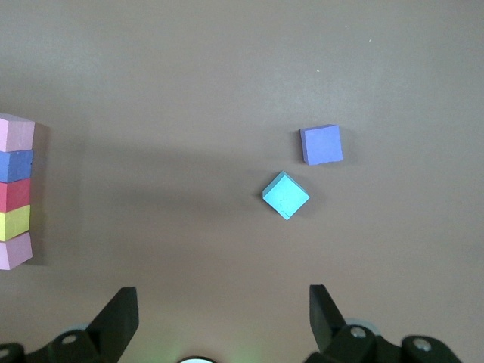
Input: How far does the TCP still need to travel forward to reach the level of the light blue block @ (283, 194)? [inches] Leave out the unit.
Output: 14.2
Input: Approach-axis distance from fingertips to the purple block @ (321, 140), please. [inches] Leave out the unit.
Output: 13.7
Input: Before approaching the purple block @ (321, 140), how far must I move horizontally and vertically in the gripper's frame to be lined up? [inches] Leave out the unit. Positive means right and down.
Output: [5.8, -3.6]
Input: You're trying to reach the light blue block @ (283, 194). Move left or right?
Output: right
